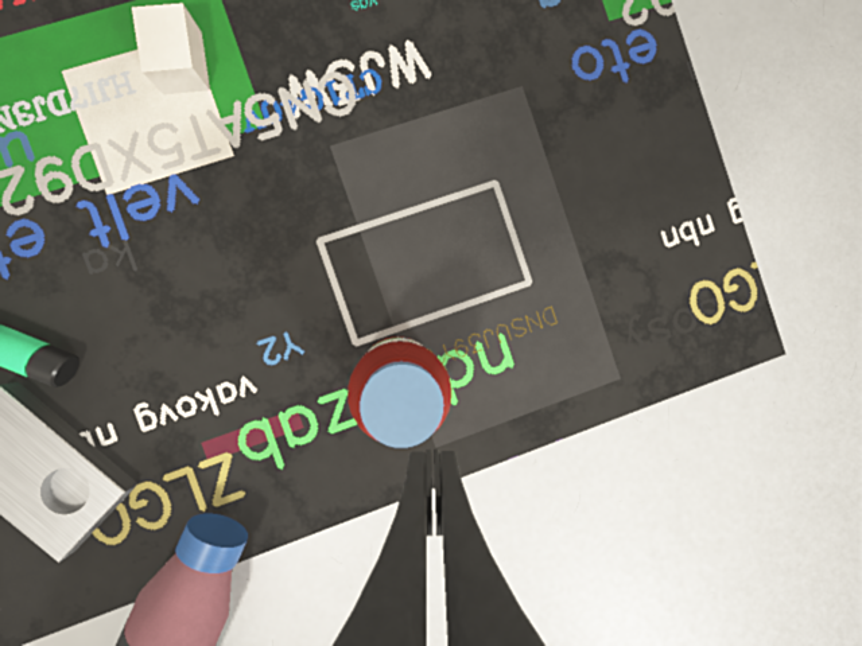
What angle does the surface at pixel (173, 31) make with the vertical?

about 90°

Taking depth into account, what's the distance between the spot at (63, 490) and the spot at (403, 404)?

about 204 millimetres

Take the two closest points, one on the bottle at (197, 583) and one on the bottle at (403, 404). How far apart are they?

about 88 millimetres

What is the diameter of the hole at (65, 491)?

about 24 millimetres

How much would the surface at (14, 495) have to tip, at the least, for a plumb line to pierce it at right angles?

about 0°

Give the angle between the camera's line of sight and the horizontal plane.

about 85°

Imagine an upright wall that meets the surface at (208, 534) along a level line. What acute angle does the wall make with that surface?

about 0°

